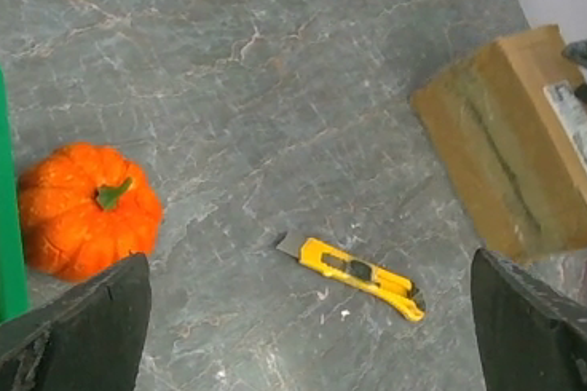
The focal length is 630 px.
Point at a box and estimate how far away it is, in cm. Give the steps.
Position in the image: (543, 177)
Endpoints: (477, 52), (581, 248)
Size in the image = sqrt((581 - 477)^2 + (248 - 52)^2) = 222 px
Actual size: about 19.8 cm
Distance = focal length * actual size / size in the image = 630 * 19.8 / 222 = 56.2 cm
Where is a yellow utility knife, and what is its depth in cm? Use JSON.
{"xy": [316, 254], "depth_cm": 47.4}
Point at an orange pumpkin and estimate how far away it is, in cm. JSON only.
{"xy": [90, 209], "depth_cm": 33.1}
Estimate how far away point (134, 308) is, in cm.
13.7
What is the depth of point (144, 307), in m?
0.146
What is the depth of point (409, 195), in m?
0.576
